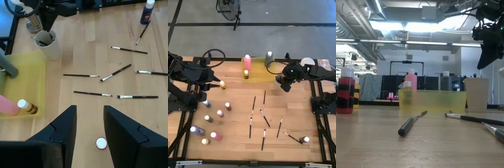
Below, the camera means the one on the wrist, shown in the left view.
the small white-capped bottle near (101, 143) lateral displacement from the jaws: 2.2in right
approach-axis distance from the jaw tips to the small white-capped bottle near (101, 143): 8.6in
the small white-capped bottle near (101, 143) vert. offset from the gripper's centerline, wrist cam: 8.6in down
